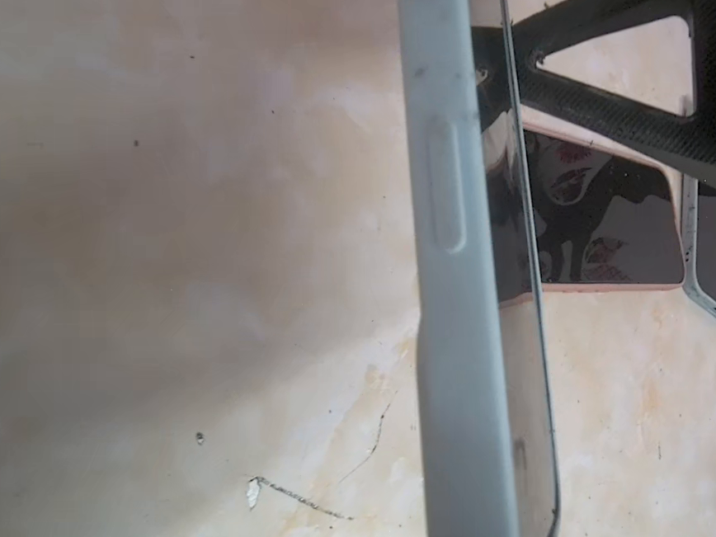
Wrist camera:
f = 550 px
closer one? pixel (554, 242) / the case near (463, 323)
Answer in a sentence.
Pixel (554, 242) and the case near (463, 323) differ in depth, and the closer of them is the case near (463, 323).
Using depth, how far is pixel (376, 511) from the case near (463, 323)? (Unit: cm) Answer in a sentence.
The vector from pixel (376, 511) to the case near (463, 323) has a length of 13.4 centimetres.
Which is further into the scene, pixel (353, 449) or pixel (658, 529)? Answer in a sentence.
Given pixel (353, 449) and pixel (658, 529), the farther one from the lens is pixel (658, 529).
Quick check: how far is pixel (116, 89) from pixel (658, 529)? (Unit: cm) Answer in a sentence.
distance from pixel (116, 89) to pixel (658, 529) is roughly 28.5 centimetres
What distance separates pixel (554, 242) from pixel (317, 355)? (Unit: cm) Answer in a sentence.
Pixel (317, 355) lies at a distance from pixel (554, 242) of about 12.4 centimetres.
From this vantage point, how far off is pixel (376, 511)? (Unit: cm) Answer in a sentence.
In this image, the depth of pixel (376, 511) is roughly 18.6 centimetres.
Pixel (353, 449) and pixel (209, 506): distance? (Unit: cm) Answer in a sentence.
Between pixel (353, 449) and pixel (209, 506), the distance is 4.4 centimetres.
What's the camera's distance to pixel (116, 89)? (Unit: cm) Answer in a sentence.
Pixel (116, 89) is at a depth of 18.0 centimetres.
